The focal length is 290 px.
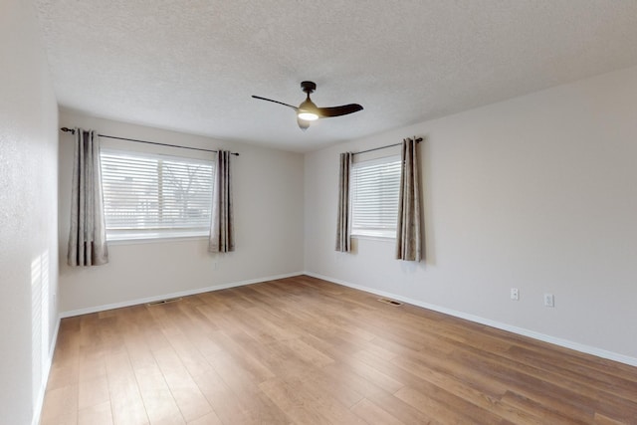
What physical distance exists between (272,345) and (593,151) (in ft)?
11.7

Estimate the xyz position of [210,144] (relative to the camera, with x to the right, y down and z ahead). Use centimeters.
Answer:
(-179, -112, 480)

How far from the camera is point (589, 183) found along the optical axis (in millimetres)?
2715

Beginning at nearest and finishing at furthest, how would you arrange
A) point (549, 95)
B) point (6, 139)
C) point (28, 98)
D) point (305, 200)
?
point (6, 139)
point (28, 98)
point (549, 95)
point (305, 200)

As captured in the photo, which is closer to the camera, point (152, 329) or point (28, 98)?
point (28, 98)

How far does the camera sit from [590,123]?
8.91 ft

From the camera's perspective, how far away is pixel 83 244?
3598 mm

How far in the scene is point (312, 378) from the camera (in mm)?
2287

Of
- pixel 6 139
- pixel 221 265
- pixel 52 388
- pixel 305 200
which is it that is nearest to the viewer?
pixel 6 139

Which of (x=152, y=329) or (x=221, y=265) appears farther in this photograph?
(x=221, y=265)

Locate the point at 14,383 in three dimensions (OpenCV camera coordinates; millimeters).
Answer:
(-1376, 775, 1310)

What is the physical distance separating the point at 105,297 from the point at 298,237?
3.31m

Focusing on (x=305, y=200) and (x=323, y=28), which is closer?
(x=323, y=28)

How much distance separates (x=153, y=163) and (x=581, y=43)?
16.1ft

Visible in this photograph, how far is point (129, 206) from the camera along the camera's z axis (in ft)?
13.5

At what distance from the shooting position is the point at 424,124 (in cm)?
400

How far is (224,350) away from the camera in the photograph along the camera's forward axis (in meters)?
2.75

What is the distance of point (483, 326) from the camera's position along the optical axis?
10.8ft

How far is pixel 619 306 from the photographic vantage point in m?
2.56

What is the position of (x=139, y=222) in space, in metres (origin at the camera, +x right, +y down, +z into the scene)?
(-2.58, 0.14, 4.18)

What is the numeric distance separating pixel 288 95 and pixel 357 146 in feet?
7.01

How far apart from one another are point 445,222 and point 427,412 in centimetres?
243

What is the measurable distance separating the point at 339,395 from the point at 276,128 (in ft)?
11.3
